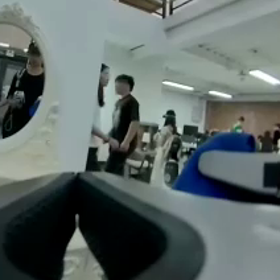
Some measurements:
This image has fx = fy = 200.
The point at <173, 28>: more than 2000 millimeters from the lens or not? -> Yes.
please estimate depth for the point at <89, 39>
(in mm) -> 947 millimeters.
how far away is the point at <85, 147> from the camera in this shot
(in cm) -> 105.8 centimeters.
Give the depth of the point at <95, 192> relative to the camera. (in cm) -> 10.4 centimeters.
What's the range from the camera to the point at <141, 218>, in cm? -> 7.9 centimeters.
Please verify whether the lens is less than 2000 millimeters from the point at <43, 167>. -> Yes.
